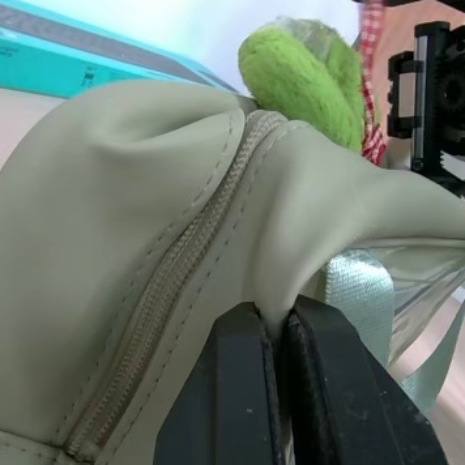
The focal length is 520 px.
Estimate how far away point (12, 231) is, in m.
0.110
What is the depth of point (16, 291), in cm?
11.2
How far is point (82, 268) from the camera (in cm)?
11.2
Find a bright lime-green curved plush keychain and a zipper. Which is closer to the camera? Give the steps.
Bright lime-green curved plush keychain: pixel (299, 69), depth ≈ 13.3 cm
Zipper: pixel (187, 252), depth ≈ 11.0 cm
Comparison: 11.0 < 13.3
Closer to the camera: zipper
